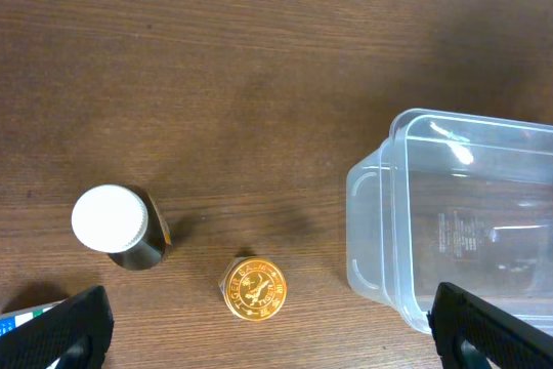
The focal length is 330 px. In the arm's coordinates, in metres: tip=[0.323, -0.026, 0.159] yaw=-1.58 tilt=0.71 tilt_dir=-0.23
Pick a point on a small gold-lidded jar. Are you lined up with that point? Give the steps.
Small gold-lidded jar: at (251, 283)
Going straight down, the gripper lands at: (236, 282)
Offset right in the image: about 0.009 m
Offset up in the image: about 0.000 m
Image right, in the arm's axes = (cos(yaw), sin(yaw)) = (cos(-1.58), sin(-1.58)) = (-0.009, -1.000)
Image up, in the arm's axes = (-sin(yaw), cos(yaw)) = (1.000, -0.009)
Move = offset right * image right + offset up * image up = 0.009 * (-0.009, -1.000) + 0.000 * (1.000, -0.009) = (0.000, -0.009) m
New position = tip + move = (0.323, -0.026) + (0.000, -0.009) = (0.323, -0.035) m
Length of the move = sqrt(0.000^2 + (-0.009)^2) = 0.009 m
Lined up (within 0.02 m)? 0.009 < 0.02, so yes
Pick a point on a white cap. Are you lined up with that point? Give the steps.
White cap: at (111, 214)
Going straight down, the gripper lands at: (236, 282)
Offset right in the image: about -0.062 m
Offset up in the image: about 0.032 m
Image right, in the arm's axes = (cos(yaw), sin(yaw)) = (cos(-1.58), sin(-1.58)) = (-0.009, -1.000)
Image up, in the arm's axes = (-sin(yaw), cos(yaw)) = (1.000, -0.009)
Move = offset right * image right + offset up * image up = -0.062 * (-0.009, -1.000) + 0.032 * (1.000, -0.009) = (0.033, 0.062) m
New position = tip + move = (0.323, -0.026) + (0.033, 0.062) = (0.356, 0.036) m
Length of the move = sqrt(0.033^2 + 0.062^2) = 0.070 m
Lined up (within 0.02 m)? 0.070 >= 0.02, so no
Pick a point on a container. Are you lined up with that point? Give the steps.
Container: at (468, 216)
Going straight down, the gripper lands at: (236, 282)
Offset right in the image: about 0.221 m
Offset up in the image: about 0.057 m
Image right, in the arm's axes = (cos(yaw), sin(yaw)) = (cos(-1.58), sin(-1.58)) = (-0.009, -1.000)
Image up, in the arm's axes = (-sin(yaw), cos(yaw)) = (1.000, -0.009)
Move = offset right * image right + offset up * image up = 0.221 * (-0.009, -1.000) + 0.057 * (1.000, -0.009) = (0.055, -0.222) m
New position = tip + move = (0.323, -0.026) + (0.055, -0.222) = (0.378, -0.248) m
Length of the move = sqrt(0.055^2 + (-0.222)^2) = 0.229 m
Lined up (within 0.02 m)? 0.229 >= 0.02, so no
